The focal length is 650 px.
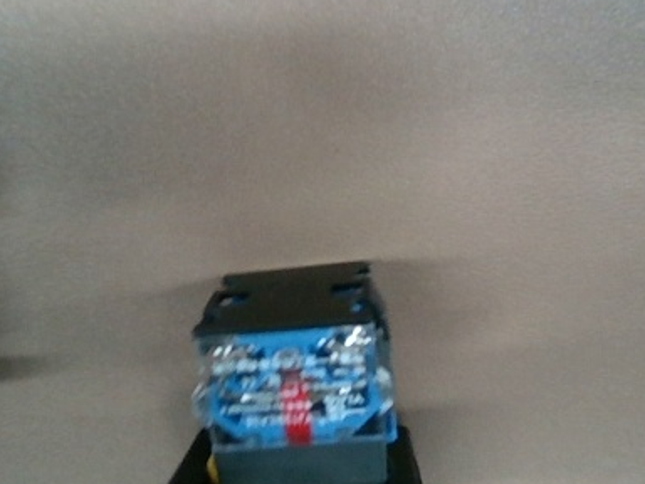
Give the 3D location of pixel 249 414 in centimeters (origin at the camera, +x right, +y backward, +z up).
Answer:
(-1.4, -12.5, -3.2)

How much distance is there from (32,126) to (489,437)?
12.3cm

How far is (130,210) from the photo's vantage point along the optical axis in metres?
0.135

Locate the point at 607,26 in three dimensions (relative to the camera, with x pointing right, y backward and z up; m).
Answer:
(0.055, -0.123, 0.042)

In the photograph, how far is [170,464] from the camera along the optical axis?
15.8 centimetres

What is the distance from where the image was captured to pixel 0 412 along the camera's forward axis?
0.153m

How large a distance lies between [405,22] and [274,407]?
7.7 cm

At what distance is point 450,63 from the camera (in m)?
0.125

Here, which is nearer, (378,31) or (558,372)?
(378,31)

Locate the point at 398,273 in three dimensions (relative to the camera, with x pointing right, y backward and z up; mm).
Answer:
(17, -141, -7)

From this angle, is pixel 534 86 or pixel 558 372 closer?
pixel 534 86

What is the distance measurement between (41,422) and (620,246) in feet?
0.449

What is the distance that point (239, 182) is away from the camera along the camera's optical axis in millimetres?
133

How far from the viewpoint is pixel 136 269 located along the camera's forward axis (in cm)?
14.0

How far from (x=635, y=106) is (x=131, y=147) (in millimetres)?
102

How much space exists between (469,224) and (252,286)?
0.155 ft

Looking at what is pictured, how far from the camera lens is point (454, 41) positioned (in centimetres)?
12.3

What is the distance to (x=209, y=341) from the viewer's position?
0.121m

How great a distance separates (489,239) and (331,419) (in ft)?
0.164

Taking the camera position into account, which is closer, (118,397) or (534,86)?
(534,86)

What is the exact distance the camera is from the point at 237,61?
0.409 feet
